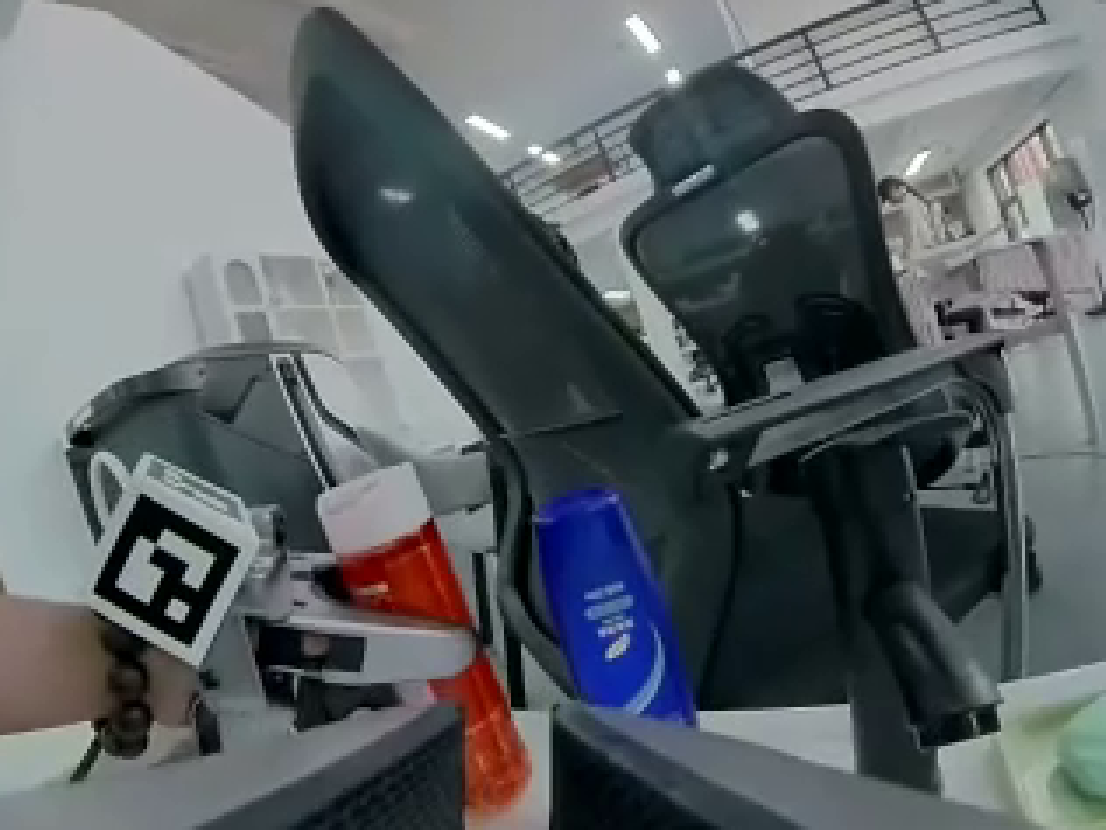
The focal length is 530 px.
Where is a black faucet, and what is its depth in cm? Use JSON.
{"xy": [915, 593], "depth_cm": 16.2}
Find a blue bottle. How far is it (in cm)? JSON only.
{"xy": [614, 607], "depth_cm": 22.8}
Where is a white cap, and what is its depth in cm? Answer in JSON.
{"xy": [376, 509], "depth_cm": 25.6}
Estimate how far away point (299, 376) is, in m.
1.280
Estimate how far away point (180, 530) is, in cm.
20.5
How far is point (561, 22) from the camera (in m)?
4.743
